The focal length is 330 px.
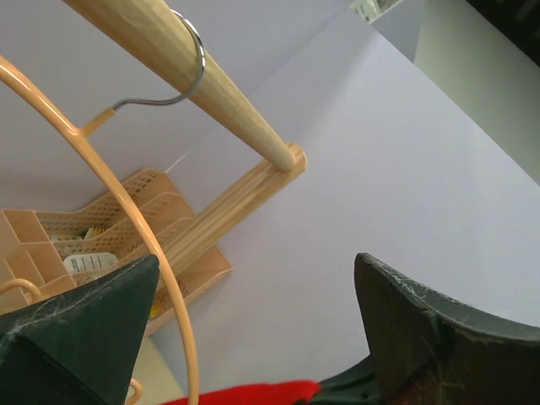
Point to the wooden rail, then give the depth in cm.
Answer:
(194,67), 16.9 cm

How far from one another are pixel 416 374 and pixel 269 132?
0.25 meters

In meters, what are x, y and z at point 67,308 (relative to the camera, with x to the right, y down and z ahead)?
(-0.053, 0.026, 0.083)

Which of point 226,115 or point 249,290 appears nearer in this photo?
point 226,115

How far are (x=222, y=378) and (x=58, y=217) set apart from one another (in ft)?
1.81

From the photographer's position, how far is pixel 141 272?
0.13 m

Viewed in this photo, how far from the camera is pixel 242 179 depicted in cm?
44.8

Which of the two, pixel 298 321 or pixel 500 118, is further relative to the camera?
pixel 500 118

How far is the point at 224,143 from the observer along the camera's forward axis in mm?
872

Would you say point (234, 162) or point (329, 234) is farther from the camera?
point (234, 162)

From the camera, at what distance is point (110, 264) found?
32.89 inches

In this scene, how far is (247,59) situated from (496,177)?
602 mm

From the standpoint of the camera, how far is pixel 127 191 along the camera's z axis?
851 mm

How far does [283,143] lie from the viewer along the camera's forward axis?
0.36 m

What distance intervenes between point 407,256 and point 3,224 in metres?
0.82

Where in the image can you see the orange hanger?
(83, 132)

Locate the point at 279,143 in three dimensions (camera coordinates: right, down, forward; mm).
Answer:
(6, -65, 347)

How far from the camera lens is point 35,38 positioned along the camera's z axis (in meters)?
0.43

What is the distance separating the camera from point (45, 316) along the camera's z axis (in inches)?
3.05
